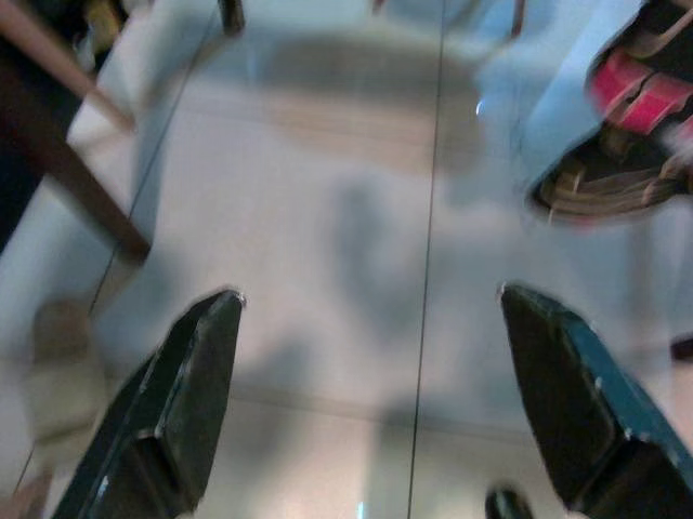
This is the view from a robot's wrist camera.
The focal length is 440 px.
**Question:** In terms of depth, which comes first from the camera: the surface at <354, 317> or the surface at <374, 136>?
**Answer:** The surface at <354, 317>.

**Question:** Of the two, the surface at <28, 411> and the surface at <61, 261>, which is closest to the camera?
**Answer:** The surface at <28, 411>.

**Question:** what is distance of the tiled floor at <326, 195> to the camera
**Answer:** About 33.1 in.

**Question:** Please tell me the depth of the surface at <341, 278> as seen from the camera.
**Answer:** About 31.1 in.

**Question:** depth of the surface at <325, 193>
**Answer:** About 33.2 in.

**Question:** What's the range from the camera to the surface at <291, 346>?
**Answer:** About 29.2 in.

